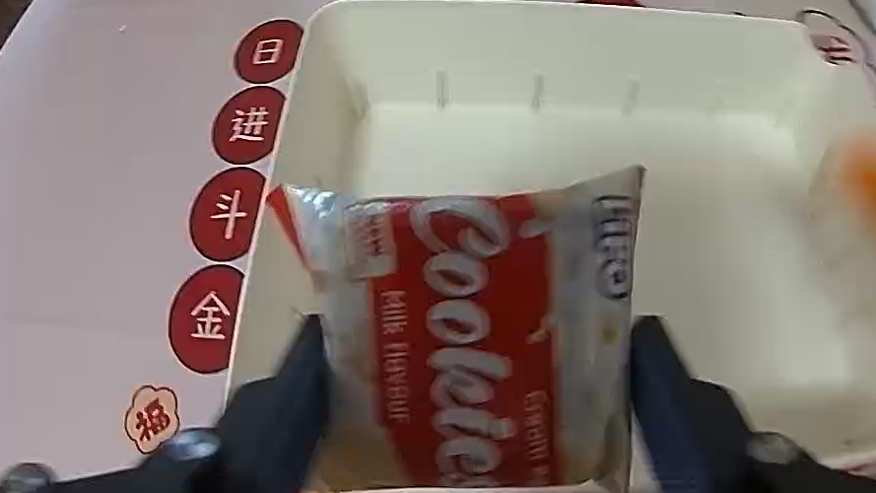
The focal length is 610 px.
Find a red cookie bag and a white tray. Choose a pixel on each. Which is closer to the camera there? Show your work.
Red cookie bag: at (478, 336), depth ≈ 10.5 cm
White tray: at (558, 40), depth ≈ 33.9 cm
Compare the depths: 10.5 < 33.9
Answer: red cookie bag
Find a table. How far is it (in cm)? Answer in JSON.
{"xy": [64, 120], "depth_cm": 39.1}
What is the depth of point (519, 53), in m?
0.348
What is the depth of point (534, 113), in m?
0.385
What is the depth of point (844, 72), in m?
0.312
